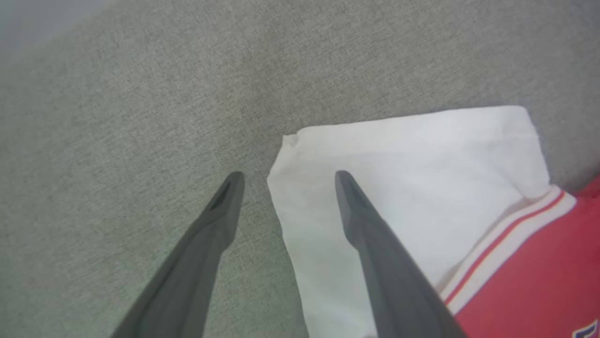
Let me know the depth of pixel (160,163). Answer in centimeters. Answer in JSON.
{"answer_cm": 12.9}
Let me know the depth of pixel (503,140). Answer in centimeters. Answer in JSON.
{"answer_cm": 13.3}
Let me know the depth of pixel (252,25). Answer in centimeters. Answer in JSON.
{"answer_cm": 13.8}
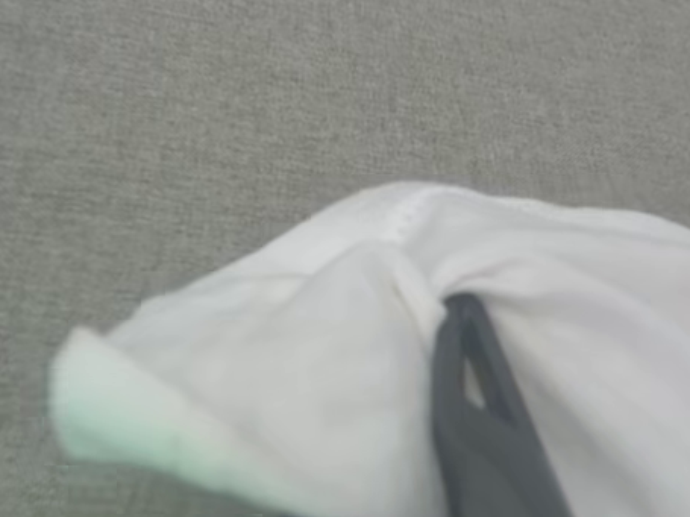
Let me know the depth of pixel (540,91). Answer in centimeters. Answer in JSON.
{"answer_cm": 20.9}
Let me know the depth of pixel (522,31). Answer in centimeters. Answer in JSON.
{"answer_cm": 22.6}
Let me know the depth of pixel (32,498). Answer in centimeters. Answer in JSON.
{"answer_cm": 12.9}
